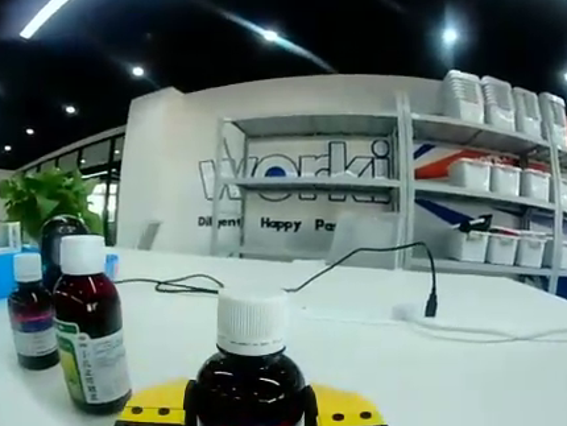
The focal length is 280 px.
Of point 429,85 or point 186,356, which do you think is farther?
point 429,85

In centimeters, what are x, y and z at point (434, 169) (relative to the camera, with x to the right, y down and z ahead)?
(138.6, -43.8, 228.9)

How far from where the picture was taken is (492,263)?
5.563 ft

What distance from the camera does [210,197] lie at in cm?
293.3

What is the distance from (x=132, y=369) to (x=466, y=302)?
54.7cm

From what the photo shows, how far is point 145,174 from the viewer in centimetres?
297.8

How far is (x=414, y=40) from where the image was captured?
2033mm

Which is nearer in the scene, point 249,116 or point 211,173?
point 249,116

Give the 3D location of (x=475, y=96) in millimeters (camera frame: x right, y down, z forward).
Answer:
(1544, -988, 1717)

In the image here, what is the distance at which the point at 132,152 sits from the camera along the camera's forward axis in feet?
10.034

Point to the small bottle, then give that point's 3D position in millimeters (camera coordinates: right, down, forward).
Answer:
(249, 421), at (-10, 71, 76)

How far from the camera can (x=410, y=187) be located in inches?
72.77

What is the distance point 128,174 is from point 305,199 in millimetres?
2156

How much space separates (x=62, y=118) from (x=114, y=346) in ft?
16.720

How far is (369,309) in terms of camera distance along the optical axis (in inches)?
16.16

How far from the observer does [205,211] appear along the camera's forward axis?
9.629 ft

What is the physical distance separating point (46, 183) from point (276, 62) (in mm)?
2746

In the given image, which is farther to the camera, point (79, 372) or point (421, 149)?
point (421, 149)

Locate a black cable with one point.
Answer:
[433,305]
